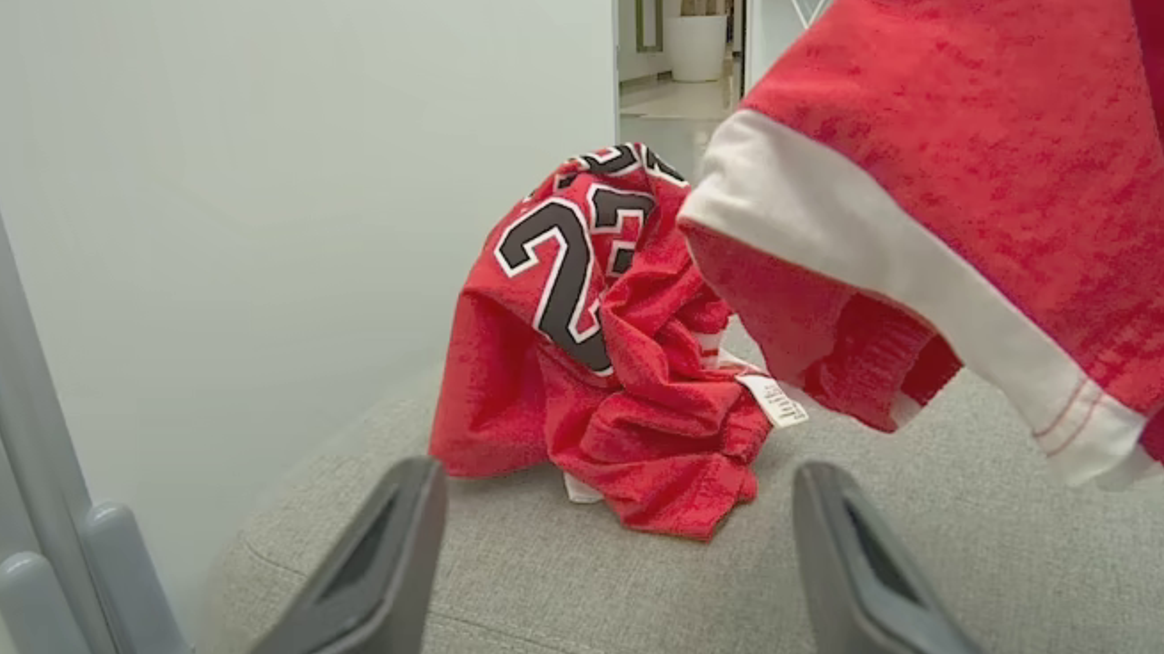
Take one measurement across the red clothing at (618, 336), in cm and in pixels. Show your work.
True size ≈ 14.6 cm
Opposite edges: (587, 484), (657, 158)
Apparent size = sqrt((657 - 587)^2 + (484 - 158)^2) = 333 px
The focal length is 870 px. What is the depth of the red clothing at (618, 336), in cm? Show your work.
Distance = focal length * true size / apparent size = 870 * 14.6 / 333 = 38.1 cm
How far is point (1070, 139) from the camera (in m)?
0.185
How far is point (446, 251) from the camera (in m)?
0.969
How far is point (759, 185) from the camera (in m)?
0.202
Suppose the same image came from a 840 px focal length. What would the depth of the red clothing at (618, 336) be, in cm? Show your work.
Distance = focal length * true size / apparent size = 840 * 14.6 / 333 = 36.8 cm
